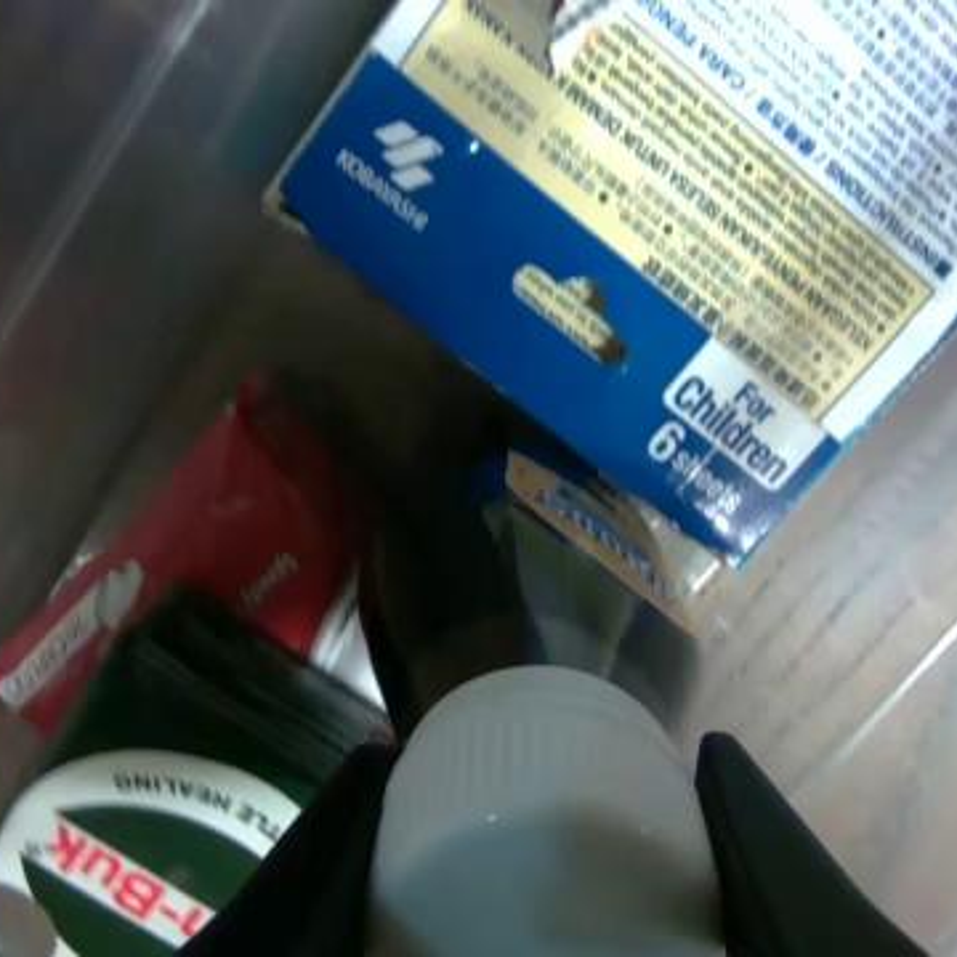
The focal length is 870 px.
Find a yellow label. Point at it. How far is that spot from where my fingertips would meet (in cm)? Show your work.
Where the fingertips would meet: at (510, 785), depth ~ 9.5 cm
Yellow label: at (615, 134), depth ~ 13.5 cm
Forward = object depth - fingertip depth = 13.5 - 9.5 = 4.0 cm
Right of the fingertips ~ 1.6 cm
Down from the fingertips ~ -8.8 cm
Distance = sqrt(forward**2 + right**2 + down**2) = sqrt(4.0**2 + 1.6**2 + (-8.8)**2) = 9.8 cm
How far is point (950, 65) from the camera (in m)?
0.13
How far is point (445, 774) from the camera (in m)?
0.08
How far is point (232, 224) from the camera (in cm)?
16.8
